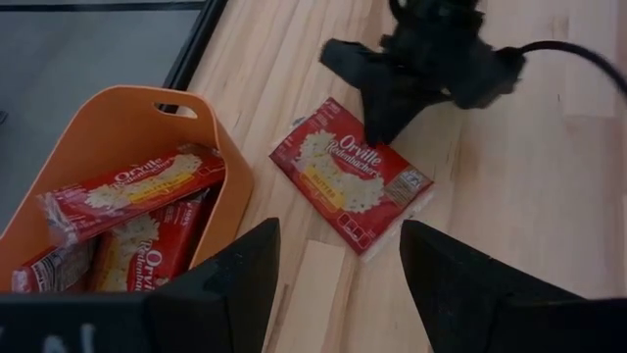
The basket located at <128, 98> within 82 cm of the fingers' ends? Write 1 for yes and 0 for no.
1
